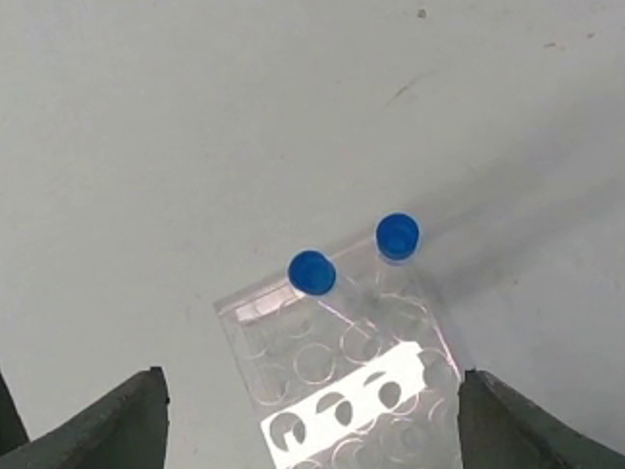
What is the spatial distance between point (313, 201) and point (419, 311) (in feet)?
0.22

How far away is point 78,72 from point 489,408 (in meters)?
0.31

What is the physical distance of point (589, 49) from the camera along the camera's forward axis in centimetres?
31.6

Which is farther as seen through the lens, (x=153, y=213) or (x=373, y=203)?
(x=153, y=213)

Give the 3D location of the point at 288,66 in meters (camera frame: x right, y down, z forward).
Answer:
(-0.011, -0.075, 0.348)

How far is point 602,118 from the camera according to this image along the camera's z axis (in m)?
0.31

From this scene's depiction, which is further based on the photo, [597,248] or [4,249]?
[4,249]

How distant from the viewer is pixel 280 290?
1.056 feet

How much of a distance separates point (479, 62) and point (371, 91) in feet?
0.15

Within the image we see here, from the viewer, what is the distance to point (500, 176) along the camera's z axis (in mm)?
311

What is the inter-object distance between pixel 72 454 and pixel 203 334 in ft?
0.75

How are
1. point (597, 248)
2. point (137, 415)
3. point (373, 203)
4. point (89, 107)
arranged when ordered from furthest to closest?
1. point (89, 107)
2. point (373, 203)
3. point (597, 248)
4. point (137, 415)

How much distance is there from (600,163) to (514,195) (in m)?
0.04

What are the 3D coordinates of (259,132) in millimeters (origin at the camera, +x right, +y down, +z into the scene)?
(-24, -45, 344)

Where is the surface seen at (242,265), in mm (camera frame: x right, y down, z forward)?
(-31, 14, 330)

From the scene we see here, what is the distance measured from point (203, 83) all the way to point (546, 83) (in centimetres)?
15.3

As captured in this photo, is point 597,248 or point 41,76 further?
point 41,76

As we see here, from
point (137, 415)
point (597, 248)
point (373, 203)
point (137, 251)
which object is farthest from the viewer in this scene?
point (137, 251)

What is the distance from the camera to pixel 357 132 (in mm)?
332

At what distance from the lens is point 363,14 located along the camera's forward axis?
0.35 metres

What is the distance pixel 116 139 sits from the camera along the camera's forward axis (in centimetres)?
36.1

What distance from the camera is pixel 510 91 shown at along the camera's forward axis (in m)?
0.32

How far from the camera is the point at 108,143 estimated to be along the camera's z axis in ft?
1.19
